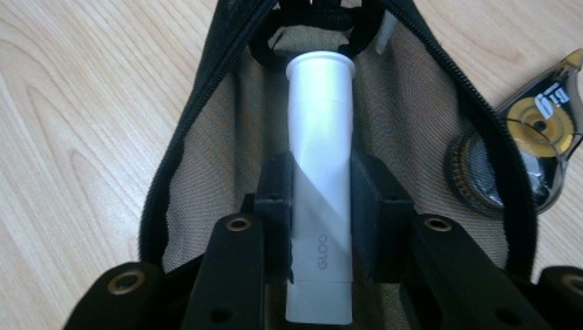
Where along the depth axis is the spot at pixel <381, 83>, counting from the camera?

164 millimeters

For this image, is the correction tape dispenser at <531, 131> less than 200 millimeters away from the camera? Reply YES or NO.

YES

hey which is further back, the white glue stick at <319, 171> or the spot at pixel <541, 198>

the spot at pixel <541, 198>

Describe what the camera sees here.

A white tube marked GLOO sits between the gripper's dark jaws, over the grey lining of a black zippered pouch. The pouch rests on a light wood-grain surface. To the right is a see-through dispenser with a yellow wheel inside.

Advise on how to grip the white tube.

Gently, by both sides of its body.

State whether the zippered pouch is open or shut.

The pouch is unzipped and open.

